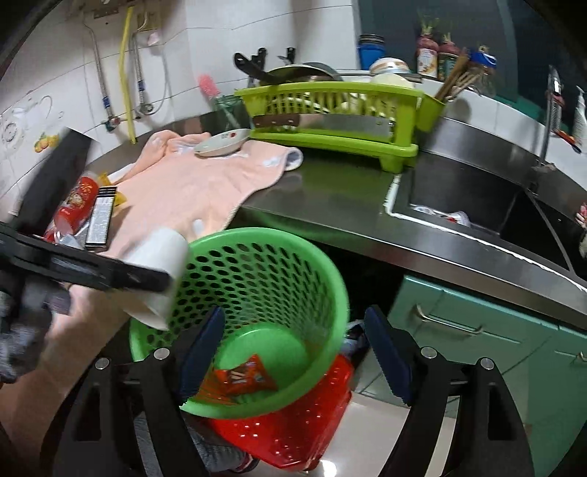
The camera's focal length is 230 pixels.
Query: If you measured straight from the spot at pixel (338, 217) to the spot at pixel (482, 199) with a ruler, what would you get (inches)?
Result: Somewhere around 21.6 in.
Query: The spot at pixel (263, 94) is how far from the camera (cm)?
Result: I'd say 41.0 cm.
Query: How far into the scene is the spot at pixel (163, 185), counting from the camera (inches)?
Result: The spot at pixel (163, 185) sits about 17.6 in away.
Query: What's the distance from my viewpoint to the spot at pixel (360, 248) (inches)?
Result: Depth: 11.2 in.
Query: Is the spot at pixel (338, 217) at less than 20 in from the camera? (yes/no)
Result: yes
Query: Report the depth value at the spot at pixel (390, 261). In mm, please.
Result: 270 mm.
